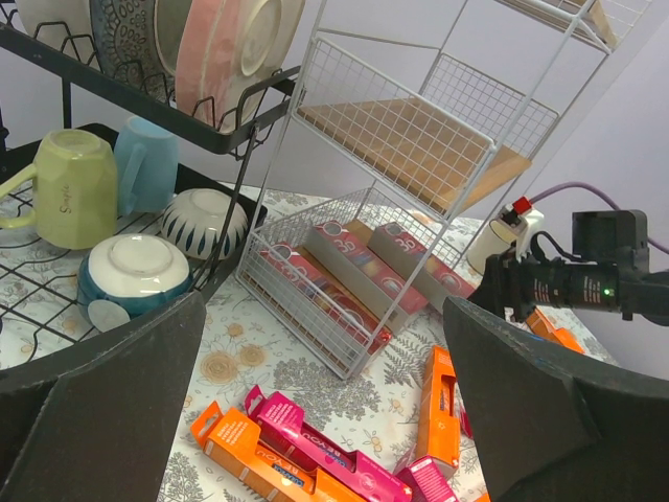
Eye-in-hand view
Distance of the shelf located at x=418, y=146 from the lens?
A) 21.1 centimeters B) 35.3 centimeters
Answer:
B
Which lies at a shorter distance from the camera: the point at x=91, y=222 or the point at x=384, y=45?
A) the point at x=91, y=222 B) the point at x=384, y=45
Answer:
A
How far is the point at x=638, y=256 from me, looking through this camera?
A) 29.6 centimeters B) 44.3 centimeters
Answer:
B
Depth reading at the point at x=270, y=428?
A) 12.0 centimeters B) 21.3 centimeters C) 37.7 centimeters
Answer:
C
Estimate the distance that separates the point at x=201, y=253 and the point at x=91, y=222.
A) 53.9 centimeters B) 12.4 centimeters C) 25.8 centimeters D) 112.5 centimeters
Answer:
B
